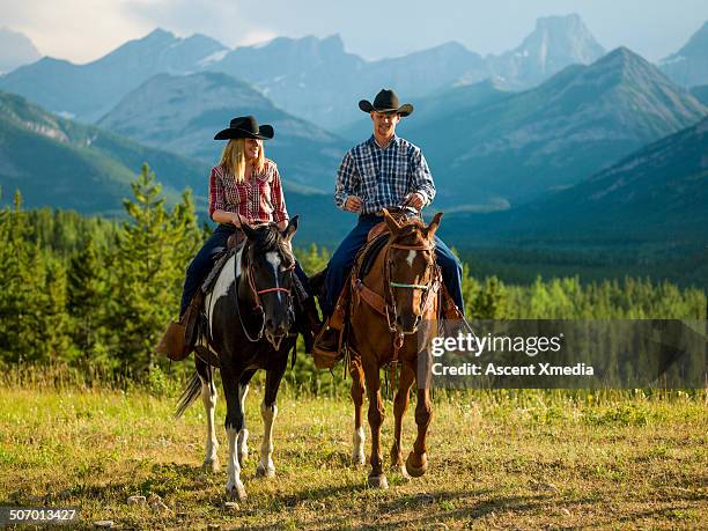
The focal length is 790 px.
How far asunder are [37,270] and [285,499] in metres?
63.6

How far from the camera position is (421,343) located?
31.0ft

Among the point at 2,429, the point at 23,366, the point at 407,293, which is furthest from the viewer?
the point at 23,366

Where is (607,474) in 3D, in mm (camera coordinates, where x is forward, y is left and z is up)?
(9281, -2992, -2467)

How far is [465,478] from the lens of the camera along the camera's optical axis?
31.0ft

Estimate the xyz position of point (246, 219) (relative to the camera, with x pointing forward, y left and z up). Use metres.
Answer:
(10.42, 1.42, 0.61)

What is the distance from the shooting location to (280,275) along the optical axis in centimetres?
909

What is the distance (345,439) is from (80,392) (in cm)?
736

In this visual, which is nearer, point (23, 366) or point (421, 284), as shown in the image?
point (421, 284)

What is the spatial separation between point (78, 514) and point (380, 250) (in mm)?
4533

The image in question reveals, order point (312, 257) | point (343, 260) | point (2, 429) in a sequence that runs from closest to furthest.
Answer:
1. point (343, 260)
2. point (2, 429)
3. point (312, 257)

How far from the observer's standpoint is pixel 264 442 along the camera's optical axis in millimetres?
10164

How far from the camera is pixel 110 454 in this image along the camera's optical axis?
10969mm

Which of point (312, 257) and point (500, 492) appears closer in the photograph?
point (500, 492)

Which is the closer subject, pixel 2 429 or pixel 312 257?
pixel 2 429

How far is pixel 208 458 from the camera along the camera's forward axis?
10.7m

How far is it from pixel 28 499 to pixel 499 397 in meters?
9.68

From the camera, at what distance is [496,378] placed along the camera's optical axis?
16562mm

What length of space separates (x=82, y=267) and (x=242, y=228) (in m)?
58.4

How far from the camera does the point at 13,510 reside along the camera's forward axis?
8.55 m

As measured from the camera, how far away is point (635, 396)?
1506cm

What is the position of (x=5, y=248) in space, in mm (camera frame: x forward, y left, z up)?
(66188, 29309, 1458)

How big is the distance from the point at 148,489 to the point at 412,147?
552 centimetres
